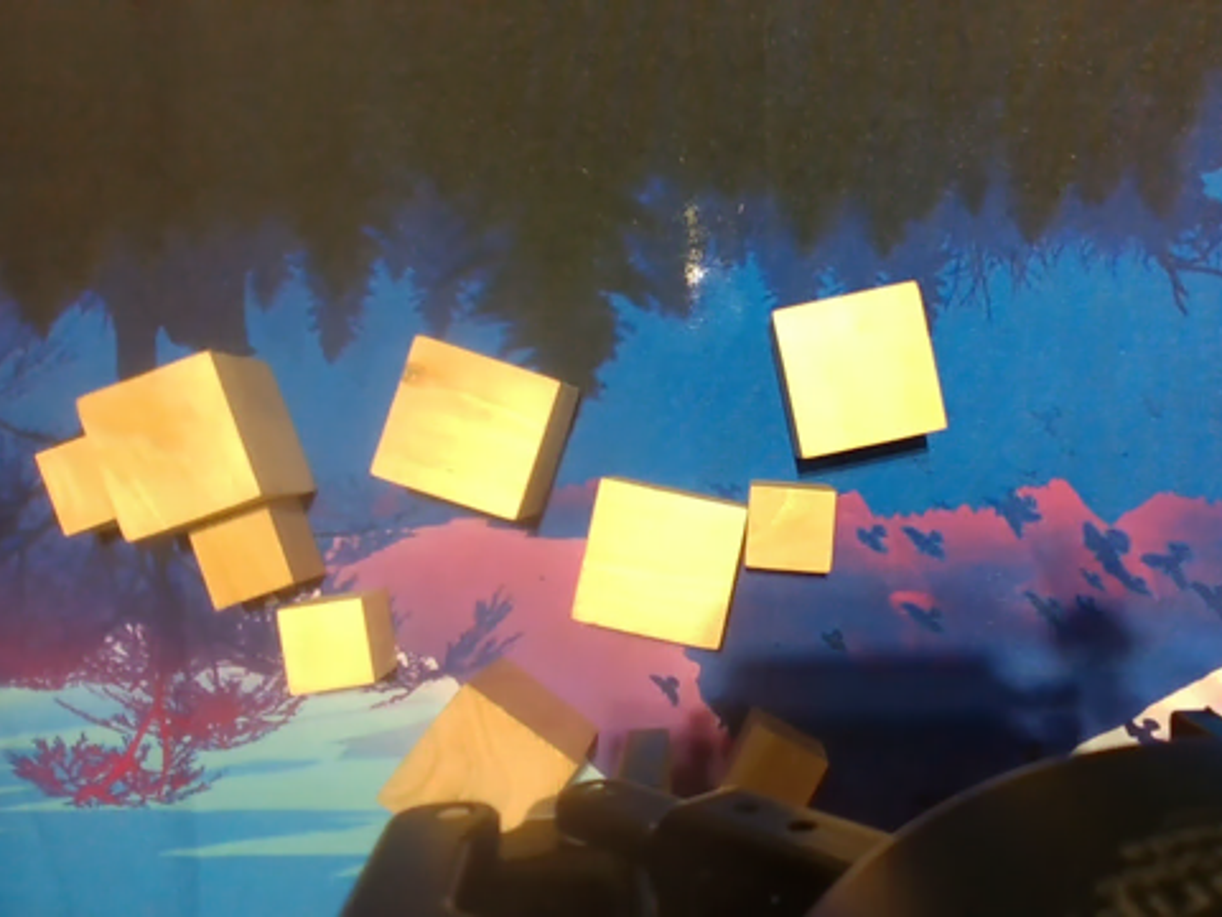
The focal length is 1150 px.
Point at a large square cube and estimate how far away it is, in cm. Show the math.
Location: (663, 533)
Opposite edges: (587, 548), (734, 579)
Size in pixels = sqrt((734 - 587)^2 + (579 - 548)^2) = 150 px
Real size: about 5.0 cm
Distance = focal length * real size / size in pixels = 1150 * 5.0 / 150 = 38.3 cm
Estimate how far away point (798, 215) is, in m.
0.424
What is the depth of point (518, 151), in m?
0.424
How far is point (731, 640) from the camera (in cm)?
42.7
